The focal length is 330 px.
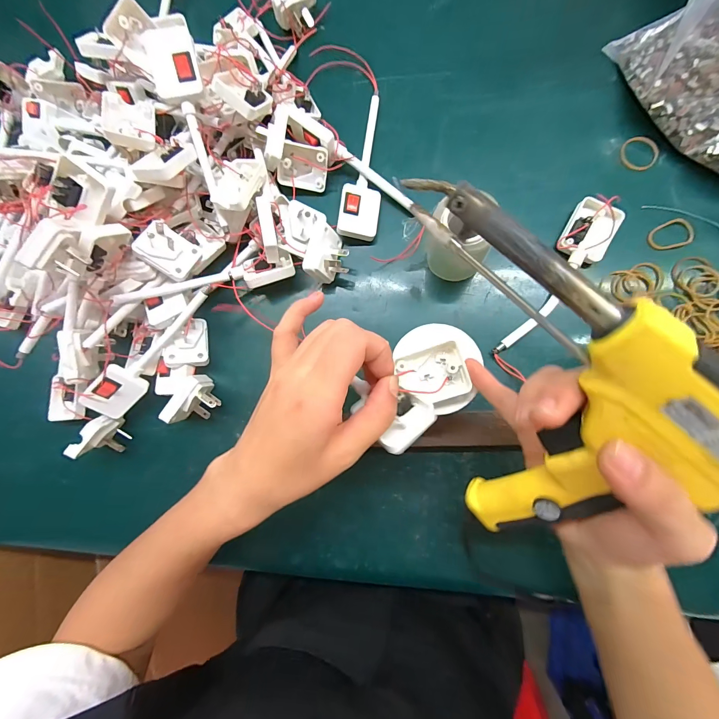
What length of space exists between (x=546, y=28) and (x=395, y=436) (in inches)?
18.86

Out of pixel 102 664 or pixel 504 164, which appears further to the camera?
pixel 504 164

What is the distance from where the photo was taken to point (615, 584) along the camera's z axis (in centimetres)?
18.8

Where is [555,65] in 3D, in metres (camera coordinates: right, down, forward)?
(0.199, -0.299, 0.337)

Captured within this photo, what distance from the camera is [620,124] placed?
311 mm

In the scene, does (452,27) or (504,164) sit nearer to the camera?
(504,164)

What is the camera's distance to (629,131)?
1.016 feet

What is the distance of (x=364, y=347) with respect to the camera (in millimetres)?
176

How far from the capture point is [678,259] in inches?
11.48

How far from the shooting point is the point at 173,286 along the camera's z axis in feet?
1.03

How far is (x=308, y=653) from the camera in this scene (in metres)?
0.24

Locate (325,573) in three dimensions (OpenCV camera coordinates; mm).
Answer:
(-30, 193, 300)

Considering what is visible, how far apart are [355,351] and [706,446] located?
0.15 meters

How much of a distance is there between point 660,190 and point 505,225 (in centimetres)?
29.0

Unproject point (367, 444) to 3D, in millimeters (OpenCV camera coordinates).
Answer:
(4, 48, 186)

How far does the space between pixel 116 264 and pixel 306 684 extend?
35.7cm

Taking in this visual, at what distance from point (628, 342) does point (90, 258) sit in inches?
13.80

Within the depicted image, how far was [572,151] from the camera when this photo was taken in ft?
1.03

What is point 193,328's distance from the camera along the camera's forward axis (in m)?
0.32

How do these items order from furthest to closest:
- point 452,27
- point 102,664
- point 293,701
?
point 452,27
point 102,664
point 293,701

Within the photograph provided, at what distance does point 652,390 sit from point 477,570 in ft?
0.76

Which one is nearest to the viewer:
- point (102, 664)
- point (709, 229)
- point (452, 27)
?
point (102, 664)

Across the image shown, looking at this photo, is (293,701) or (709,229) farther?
(709,229)
